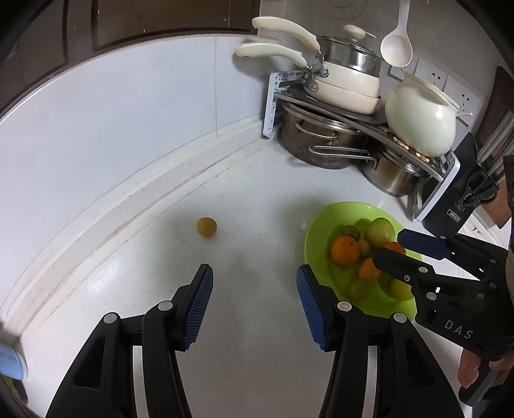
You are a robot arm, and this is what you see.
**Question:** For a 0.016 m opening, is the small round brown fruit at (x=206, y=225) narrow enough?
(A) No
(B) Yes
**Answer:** A

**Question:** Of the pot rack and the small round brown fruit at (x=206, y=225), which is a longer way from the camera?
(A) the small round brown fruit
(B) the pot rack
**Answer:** B

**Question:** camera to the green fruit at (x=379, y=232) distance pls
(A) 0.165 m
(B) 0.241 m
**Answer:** B

